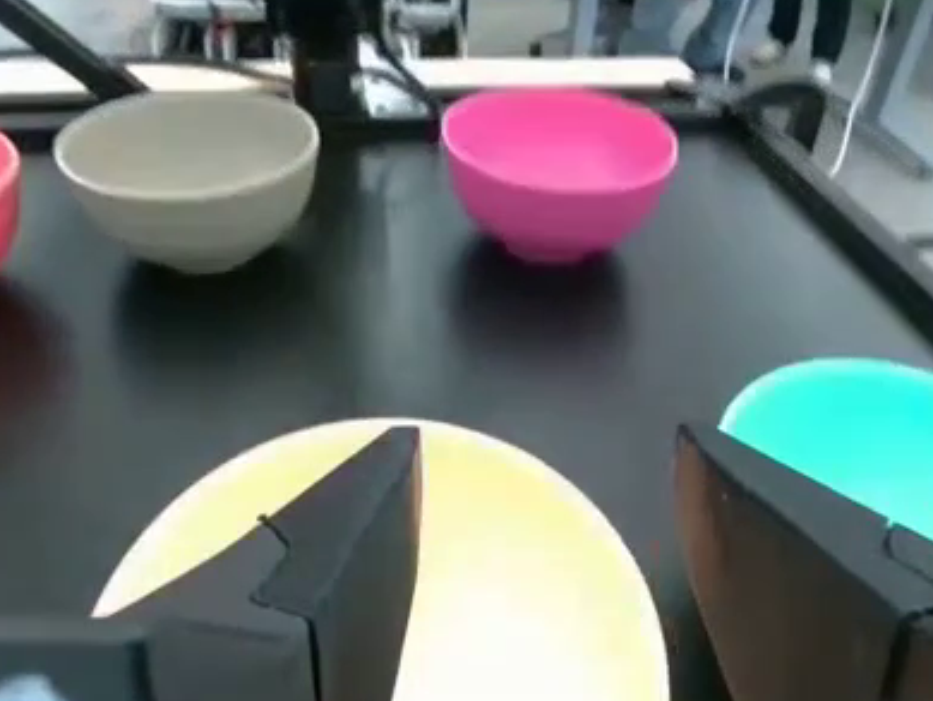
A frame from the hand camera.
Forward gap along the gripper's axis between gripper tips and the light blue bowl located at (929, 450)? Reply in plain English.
The fingertips would draw even with the light blue bowl located at (929, 450) after a forward move of 190 mm.
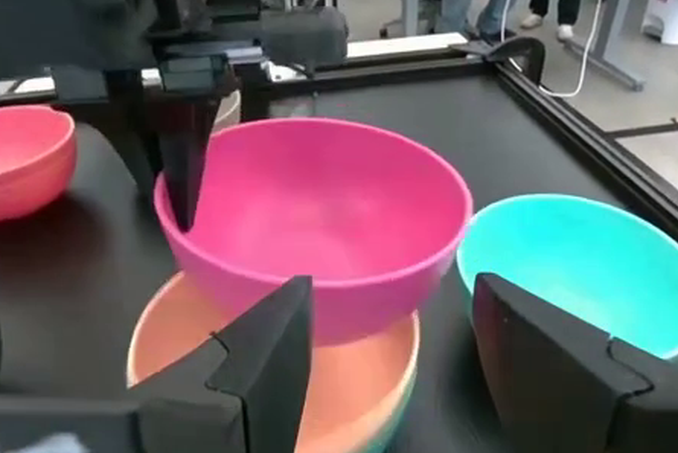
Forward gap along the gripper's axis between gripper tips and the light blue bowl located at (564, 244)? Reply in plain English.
The fingertips would draw even with the light blue bowl located at (564, 244) after a forward move of 246 mm.
